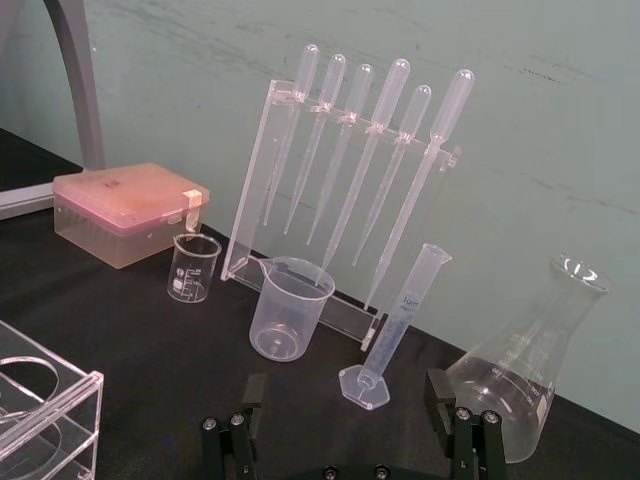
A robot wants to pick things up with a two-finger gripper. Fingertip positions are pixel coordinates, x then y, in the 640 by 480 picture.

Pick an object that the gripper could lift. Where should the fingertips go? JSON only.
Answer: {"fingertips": [[162, 252], [219, 296]]}

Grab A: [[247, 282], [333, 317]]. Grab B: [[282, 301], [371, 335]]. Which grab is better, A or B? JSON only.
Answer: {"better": "A", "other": "blocked"}

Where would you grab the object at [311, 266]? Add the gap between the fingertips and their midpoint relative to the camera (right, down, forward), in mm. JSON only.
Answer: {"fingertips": [[242, 284], [337, 317]], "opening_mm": 84, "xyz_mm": [-28, 46, 328]}

